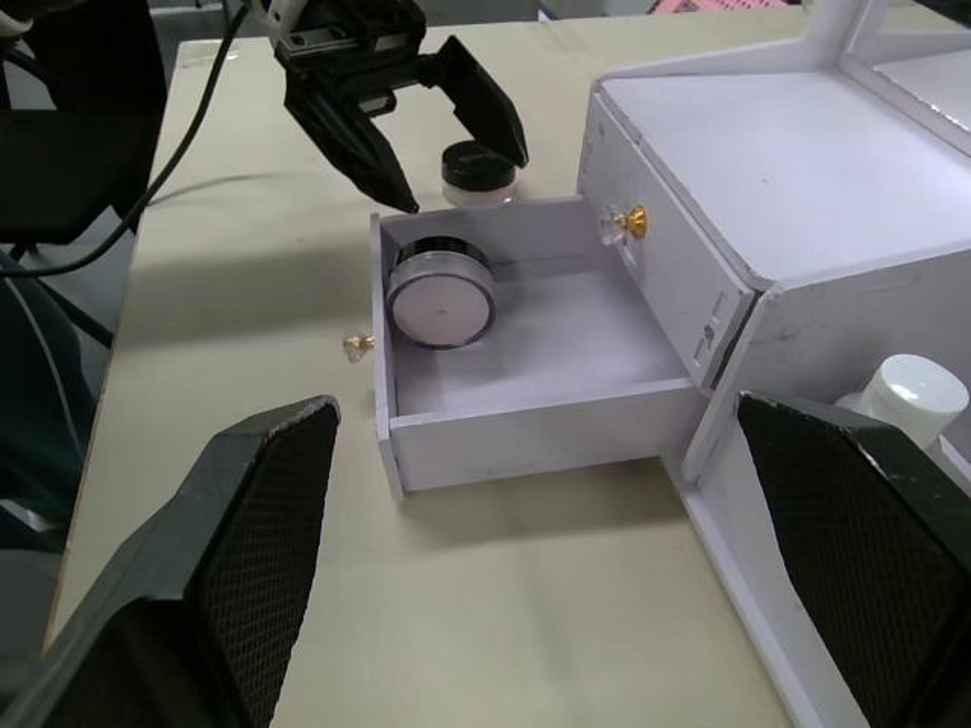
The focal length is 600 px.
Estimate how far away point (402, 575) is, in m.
0.239
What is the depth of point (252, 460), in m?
0.071
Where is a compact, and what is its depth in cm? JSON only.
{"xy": [440, 281], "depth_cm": 27.2}
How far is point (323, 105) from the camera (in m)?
0.254
